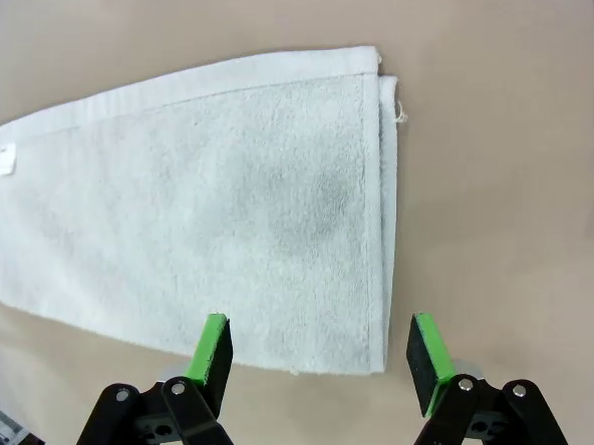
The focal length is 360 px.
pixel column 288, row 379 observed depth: 8.7 in
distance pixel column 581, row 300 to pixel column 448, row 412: 5.8 in
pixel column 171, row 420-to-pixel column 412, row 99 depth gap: 2.9 in
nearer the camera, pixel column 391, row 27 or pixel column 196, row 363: pixel column 196, row 363
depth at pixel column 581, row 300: 6.3 in
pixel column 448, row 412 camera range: 3.1 in
